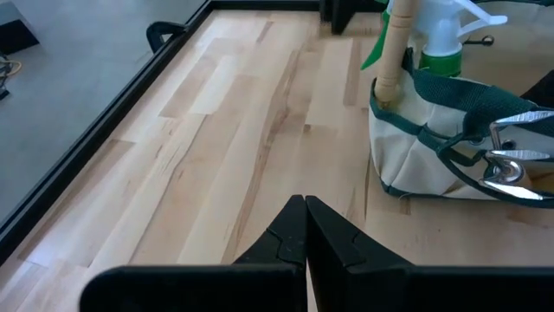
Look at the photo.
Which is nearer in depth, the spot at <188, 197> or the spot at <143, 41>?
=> Pretty sure it's the spot at <188, 197>.
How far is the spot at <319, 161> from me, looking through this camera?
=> Its depth is about 33.8 cm.
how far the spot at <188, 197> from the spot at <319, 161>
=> Around 16.0 cm, point to point.
